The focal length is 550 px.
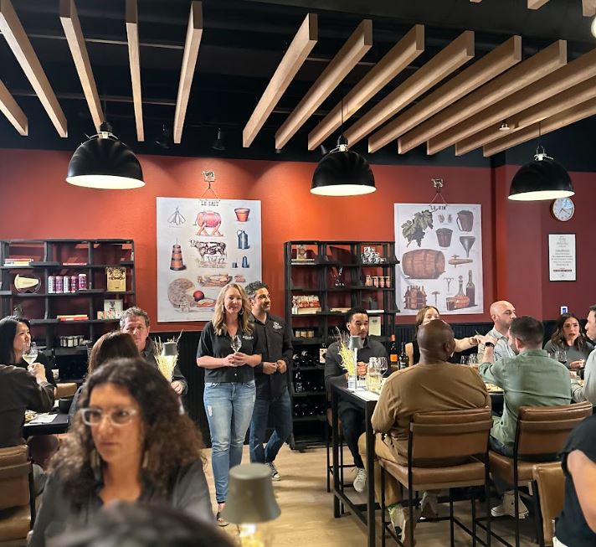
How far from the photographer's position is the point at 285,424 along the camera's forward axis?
5078mm

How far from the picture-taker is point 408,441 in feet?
10.8

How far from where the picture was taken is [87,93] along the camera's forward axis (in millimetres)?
4680

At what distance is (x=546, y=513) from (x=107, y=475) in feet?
5.78

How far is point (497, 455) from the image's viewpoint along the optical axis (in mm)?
3598

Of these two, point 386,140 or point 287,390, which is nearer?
point 287,390

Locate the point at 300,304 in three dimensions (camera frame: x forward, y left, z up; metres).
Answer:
(6.63, -0.03, -0.37)

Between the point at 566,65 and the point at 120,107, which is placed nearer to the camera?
the point at 566,65

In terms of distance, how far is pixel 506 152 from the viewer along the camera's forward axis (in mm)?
7383

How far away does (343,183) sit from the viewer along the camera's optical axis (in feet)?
14.6

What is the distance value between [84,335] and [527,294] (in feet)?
18.6

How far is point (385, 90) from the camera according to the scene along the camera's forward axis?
21.6ft

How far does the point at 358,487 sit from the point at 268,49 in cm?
418

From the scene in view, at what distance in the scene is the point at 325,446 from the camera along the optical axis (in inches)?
249

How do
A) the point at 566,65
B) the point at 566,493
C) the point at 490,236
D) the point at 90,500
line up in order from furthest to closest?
the point at 490,236
the point at 566,65
the point at 566,493
the point at 90,500

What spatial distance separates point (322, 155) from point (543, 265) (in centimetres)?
339

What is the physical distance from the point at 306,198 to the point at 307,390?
241 cm

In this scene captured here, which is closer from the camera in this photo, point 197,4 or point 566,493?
point 566,493

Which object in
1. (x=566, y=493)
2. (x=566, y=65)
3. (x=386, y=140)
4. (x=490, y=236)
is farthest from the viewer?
(x=490, y=236)

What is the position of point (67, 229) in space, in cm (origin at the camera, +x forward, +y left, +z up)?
(632, 264, 51)

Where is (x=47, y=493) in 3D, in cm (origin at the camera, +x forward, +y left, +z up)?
(164, 75, -65)

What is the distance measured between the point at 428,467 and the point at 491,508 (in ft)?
4.25

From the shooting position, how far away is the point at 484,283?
24.8 feet
